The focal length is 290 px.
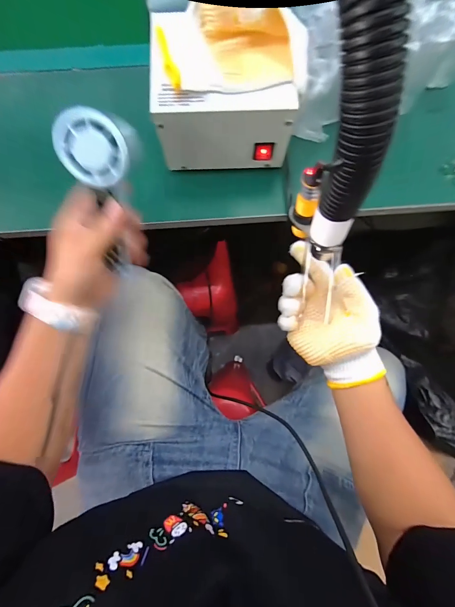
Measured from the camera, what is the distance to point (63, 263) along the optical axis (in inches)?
11.52

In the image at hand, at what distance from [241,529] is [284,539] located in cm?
4.0

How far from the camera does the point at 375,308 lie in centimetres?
33.0

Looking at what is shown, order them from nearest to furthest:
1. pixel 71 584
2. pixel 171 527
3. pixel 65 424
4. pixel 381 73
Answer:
pixel 381 73 → pixel 71 584 → pixel 171 527 → pixel 65 424

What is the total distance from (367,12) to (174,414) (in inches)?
17.55

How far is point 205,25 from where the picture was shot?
31.1 cm

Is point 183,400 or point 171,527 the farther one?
point 183,400

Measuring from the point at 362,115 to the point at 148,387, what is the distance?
38.6 cm

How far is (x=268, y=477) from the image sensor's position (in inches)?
16.62

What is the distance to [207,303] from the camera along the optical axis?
24.57 inches

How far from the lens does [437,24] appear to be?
1.091 feet

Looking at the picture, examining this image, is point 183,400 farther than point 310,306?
Yes

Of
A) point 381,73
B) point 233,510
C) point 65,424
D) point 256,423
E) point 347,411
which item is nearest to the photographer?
point 381,73

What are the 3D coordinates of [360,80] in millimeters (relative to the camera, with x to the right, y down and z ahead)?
(60, -101, 133)

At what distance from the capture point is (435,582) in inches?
9.00

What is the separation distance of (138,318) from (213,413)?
0.679 feet

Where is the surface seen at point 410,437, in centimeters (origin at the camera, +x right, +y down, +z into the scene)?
(21.3, 15.7, 34.1)

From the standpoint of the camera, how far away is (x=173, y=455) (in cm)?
40.5

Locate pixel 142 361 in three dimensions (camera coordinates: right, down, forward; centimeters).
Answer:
(-12.0, 8.2, 41.4)

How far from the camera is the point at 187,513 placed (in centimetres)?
26.5

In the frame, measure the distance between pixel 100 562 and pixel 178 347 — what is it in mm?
277

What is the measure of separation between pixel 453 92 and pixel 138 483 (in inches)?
28.55

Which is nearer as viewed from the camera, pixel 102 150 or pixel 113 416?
pixel 102 150
